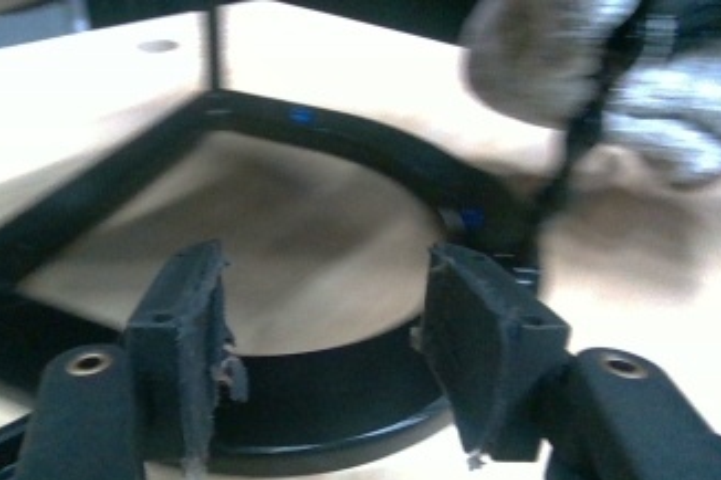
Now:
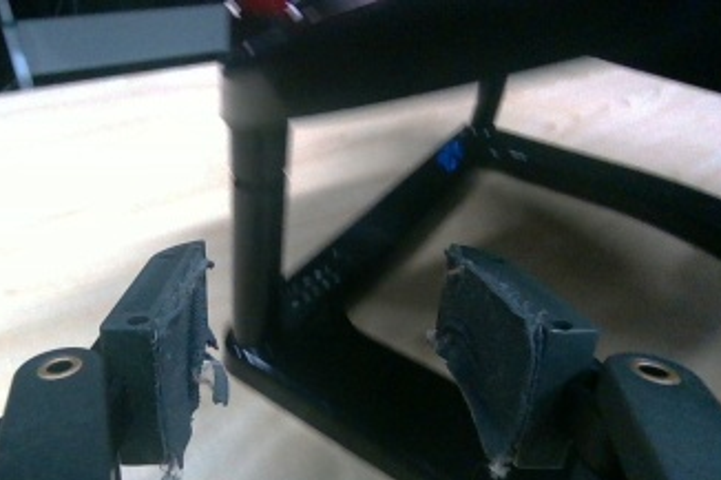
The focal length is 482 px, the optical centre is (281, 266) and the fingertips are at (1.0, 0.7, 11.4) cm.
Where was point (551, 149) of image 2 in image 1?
[284, 105]
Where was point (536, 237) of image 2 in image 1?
[241, 185]
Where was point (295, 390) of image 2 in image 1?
out of view
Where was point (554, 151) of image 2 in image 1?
[286, 107]
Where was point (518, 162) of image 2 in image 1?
[249, 121]
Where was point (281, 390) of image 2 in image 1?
out of view
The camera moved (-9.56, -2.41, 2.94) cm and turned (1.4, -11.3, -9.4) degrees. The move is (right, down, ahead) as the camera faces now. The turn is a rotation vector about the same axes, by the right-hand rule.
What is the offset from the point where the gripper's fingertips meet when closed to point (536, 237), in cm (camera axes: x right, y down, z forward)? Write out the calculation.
Match in image 1: (241, 185)
Lens distortion: small
With the camera's turn undone = (241, 185) rotated by (-1.4, 11.3, 9.4) degrees = (349, 199)
Shift in x = 349 - 536 = -187 px
Pixels from centre = 349 - 281 = 68 px
Depth = (focal length * move right - pixels from centre * move ahead) / shift = (482 * (-9.56) - 68 * 2.94) / (-187) = (-4607.92 - 199.92) / (-187) = -4807.84 / (-187) = 25.7 cm
Right of the camera = (x - centre x) * depth / focal length = (536 - 281) * 25.7 / 482 = 13.6 cm
Down from the camera = (y - centre y) * depth / focal length = (237 - 266) * 25.7 / 482 = -1.5 cm
Offset = (right, down, depth) - fingertips = (13.6, -1.5, 25.7) - (1.0, 0.7, 11.4) = (12.6, -2.2, 14.3) cm
If I closed now, would that point be between the fingertips? no
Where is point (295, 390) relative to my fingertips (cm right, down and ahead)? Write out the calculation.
Match in image 1: out of view, so can't triangulate
Estimated depth ≈ 16.2 cm
Right of the camera = (x - centre x) * depth / focal length = (295 - 281) * 16.2 / 482 = 0.5 cm
Down from the camera = (y - centre y) * depth / focal length = (390 - 266) * 16.2 / 482 = 4.2 cm
Offset = (right, down, depth) - fingertips = (0.5, 4.2, 16.2) - (1.0, 0.7, 11.4) = (-0.5, 3.5, 4.8) cm
If I closed now, would that point be between the fingertips? no
